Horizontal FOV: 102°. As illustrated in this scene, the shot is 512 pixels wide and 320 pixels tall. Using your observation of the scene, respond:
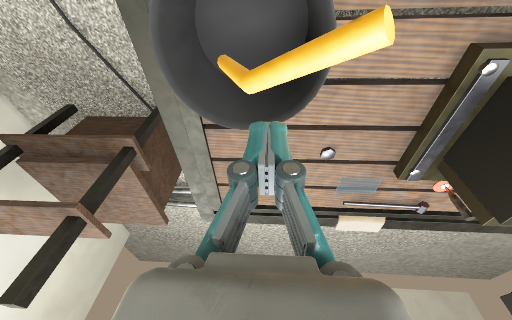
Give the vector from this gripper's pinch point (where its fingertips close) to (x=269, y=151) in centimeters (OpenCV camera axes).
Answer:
(0.0, 0.3, -2.2)

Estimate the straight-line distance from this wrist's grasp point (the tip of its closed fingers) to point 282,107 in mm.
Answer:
336

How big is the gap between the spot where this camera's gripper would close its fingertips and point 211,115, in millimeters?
334

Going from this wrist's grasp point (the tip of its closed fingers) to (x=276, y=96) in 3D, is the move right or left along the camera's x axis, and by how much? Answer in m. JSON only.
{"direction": "right", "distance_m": 0.041}

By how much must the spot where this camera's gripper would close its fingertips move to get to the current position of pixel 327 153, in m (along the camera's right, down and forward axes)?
(0.236, -0.014, 0.575)

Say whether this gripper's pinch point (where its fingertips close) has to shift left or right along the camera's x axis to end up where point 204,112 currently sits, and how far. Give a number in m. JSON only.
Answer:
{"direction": "left", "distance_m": 0.115}

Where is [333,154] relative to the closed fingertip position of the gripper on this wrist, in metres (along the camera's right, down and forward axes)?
(0.257, -0.011, 0.577)

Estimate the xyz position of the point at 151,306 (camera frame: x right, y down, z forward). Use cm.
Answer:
(-2.4, 3.4, 4.8)

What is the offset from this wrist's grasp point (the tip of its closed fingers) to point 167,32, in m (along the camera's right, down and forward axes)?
(-0.165, -0.219, 0.234)

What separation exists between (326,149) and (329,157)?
0.104 feet

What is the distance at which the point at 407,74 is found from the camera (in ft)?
1.773

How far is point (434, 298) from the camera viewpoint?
3974 millimetres

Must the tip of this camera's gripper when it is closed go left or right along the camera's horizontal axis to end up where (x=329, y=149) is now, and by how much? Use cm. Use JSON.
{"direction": "right", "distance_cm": 24.2}

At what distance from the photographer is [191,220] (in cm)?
279.6

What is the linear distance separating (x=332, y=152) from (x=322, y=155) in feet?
0.112

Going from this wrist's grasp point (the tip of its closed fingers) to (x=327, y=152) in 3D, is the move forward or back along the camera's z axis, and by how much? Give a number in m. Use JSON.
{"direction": "forward", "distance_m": 0.574}

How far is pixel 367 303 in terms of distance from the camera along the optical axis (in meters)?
0.047

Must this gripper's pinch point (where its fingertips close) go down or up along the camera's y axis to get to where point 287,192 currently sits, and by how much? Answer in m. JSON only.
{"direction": "down", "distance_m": 0.022}

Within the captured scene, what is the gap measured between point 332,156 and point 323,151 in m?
0.037

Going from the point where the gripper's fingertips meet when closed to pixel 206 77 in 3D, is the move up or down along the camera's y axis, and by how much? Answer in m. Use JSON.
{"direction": "up", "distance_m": 0.190}
